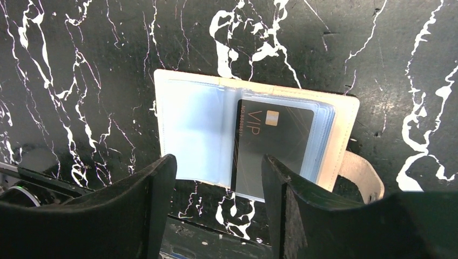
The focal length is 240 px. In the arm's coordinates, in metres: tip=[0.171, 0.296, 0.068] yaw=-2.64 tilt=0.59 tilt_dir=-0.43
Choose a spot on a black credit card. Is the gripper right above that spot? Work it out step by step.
Black credit card: pixel (272, 125)
Going straight down, the gripper lands at: (238, 133)
Gap right in the picture ≈ 0.026 m
Gap up in the picture ≈ 0.010 m
Picture right, in the arm's axes = (cos(yaw), sin(yaw)) = (cos(-2.64), sin(-2.64)) = (-0.877, -0.481)
Picture up, in the arm's axes = (-sin(yaw), cos(yaw)) = (0.481, -0.877)
Move = gap right * picture right + gap up * picture up = 0.026 * (-0.877, -0.481) + 0.010 * (0.481, -0.877) = (-0.018, -0.021) m
Goal = tip + move = (0.171, 0.296) + (-0.018, -0.021) = (0.153, 0.275) m
Distance to move = sqrt((-0.018)^2 + (-0.021)^2) = 0.028 m
Lined up (within 0.02 m)? 0.028 >= 0.02, so no
